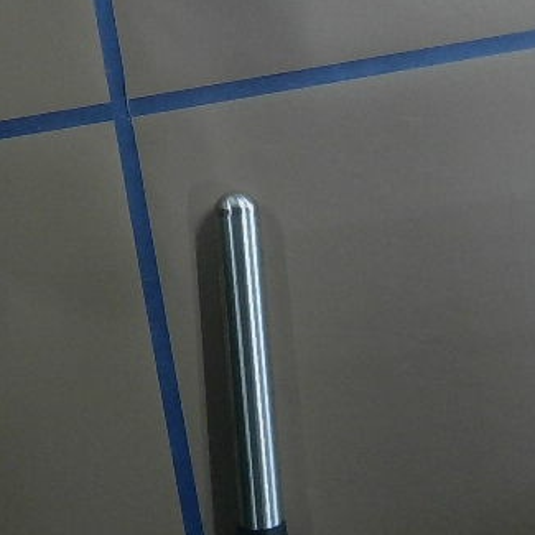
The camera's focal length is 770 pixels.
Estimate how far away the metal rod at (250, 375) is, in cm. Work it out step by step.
True span ≈ 17.3 cm
Opposite edges: (237, 194), (262, 529)
Apparent span = √((262 − 237)² + (529 − 194)²) = 336 px
Distance from the camera = focal length × true span ÷ apparent span = 770 × 17.3 ÷ 336 = 39.6 cm
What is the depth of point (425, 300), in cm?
41.4
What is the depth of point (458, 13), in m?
0.41
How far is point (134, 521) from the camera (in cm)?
41.6
